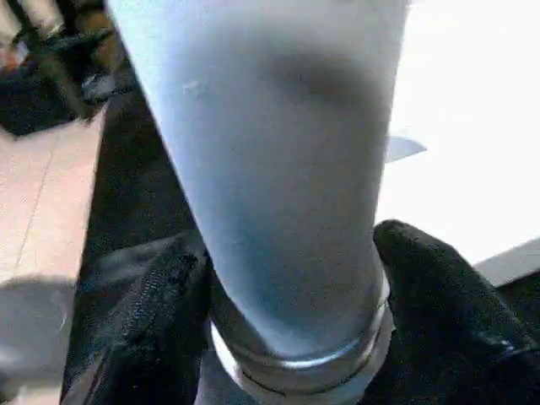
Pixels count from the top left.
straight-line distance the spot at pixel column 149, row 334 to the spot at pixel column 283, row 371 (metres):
0.04
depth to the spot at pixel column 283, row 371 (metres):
0.09
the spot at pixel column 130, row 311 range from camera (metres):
0.07
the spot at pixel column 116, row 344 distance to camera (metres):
0.06
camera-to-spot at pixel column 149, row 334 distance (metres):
0.06
